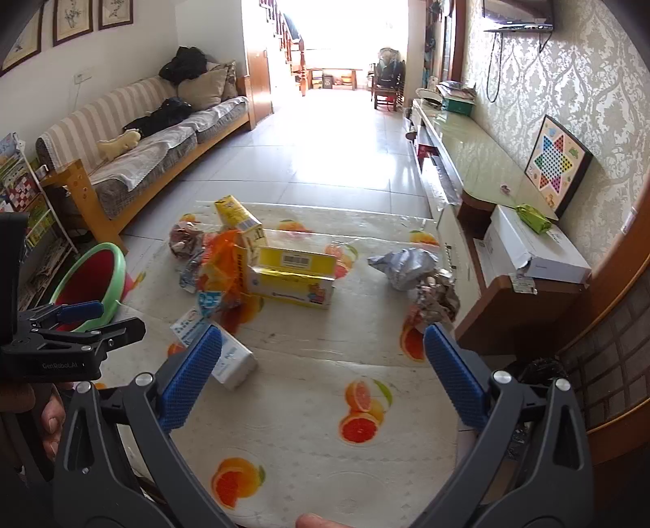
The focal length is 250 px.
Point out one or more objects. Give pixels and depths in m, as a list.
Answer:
- low cabinet (467,146): 0.913 m
- crumpled wrapper (437,301): 0.279 m
- carton (228,358): 0.246 m
- sofa (157,150): 1.108 m

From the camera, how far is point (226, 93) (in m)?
1.80

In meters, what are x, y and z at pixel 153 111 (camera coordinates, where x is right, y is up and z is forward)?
(-1.392, 1.172, 1.448)

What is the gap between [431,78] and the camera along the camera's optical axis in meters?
2.20

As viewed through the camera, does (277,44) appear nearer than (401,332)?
No

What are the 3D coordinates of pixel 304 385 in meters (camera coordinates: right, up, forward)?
(-0.021, -0.152, 0.262)

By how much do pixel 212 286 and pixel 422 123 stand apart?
1.60 m

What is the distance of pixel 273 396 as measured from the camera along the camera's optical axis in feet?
0.82

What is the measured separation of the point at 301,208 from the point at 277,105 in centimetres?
299.1

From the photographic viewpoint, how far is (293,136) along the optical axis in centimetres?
202.9

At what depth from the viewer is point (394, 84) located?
2.54 m

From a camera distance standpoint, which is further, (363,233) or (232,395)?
(363,233)

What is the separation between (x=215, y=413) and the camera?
0.23 metres

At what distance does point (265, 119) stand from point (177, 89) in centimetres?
111.2

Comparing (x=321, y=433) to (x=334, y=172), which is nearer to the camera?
(x=321, y=433)

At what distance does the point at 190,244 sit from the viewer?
394 mm

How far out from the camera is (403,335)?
0.998ft

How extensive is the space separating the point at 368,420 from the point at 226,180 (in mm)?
1605
